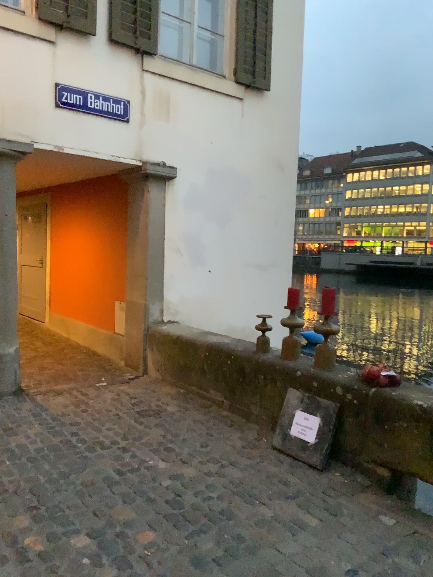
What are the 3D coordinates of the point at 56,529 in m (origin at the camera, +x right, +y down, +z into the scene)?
(-0.78, 1.21, 2.34)

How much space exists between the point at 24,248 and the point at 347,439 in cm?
320

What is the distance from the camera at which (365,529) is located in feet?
8.34

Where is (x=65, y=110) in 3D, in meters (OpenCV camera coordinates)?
(-1.38, -1.58, 4.40)

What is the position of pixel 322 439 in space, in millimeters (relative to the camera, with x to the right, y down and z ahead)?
(737, 1085, 3305)

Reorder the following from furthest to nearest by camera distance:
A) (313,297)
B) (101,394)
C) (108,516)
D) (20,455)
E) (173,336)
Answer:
1. (173,336)
2. (101,394)
3. (313,297)
4. (20,455)
5. (108,516)

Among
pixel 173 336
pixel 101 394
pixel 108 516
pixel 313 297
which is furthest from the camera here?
pixel 173 336

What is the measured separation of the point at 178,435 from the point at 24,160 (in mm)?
2680

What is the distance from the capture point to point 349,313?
11.5ft

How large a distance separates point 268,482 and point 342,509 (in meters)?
0.47

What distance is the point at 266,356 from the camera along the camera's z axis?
3.89 m

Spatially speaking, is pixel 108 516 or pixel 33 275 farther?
pixel 33 275

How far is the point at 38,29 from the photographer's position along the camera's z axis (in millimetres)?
4215

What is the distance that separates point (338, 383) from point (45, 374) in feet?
9.47

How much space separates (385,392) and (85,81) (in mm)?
3773

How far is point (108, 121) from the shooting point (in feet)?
15.4

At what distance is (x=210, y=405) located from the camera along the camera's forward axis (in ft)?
14.2

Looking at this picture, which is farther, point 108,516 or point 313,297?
point 313,297

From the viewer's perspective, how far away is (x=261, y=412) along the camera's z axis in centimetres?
389

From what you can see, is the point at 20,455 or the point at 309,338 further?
the point at 309,338

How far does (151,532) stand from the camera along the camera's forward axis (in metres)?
2.37

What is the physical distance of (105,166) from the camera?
4.72 metres

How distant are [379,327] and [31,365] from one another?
326 centimetres
